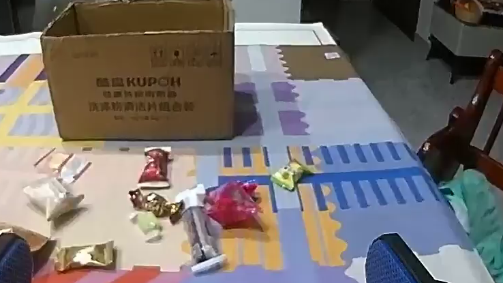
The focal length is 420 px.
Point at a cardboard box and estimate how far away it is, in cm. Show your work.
Location: (130, 69)
Edges: (46, 75), (233, 66)
Span in the image = √((233 - 46)² + (75 - 66)²) = 187 px
Actual span ≈ 22.6 cm
Distance = focal length · actual span / span in the image = 420 · 22.6 / 187 = 50.8 cm
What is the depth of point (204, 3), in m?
0.581
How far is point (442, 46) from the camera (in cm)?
234.3
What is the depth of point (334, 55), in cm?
76.3
